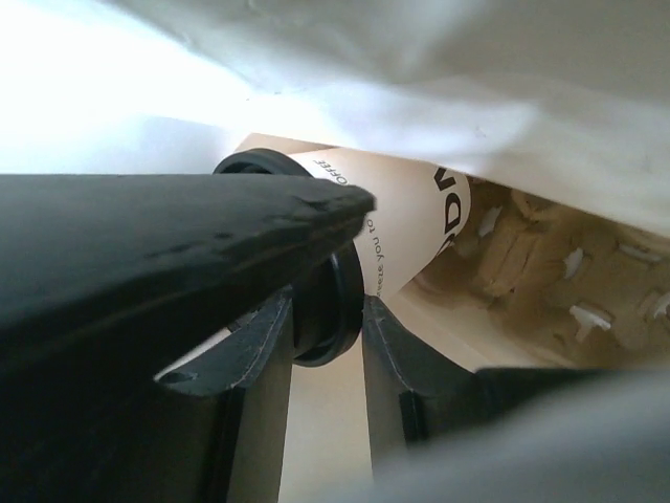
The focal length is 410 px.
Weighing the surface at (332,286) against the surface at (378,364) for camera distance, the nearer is the surface at (378,364).
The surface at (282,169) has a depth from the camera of 13.7 cm.
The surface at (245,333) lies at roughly 9.9 cm from the camera.
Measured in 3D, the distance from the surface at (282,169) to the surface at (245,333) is 6.1 cm.
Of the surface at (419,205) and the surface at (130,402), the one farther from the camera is the surface at (419,205).
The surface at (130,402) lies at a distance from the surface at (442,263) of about 24.7 cm.
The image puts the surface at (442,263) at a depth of 26.7 cm.
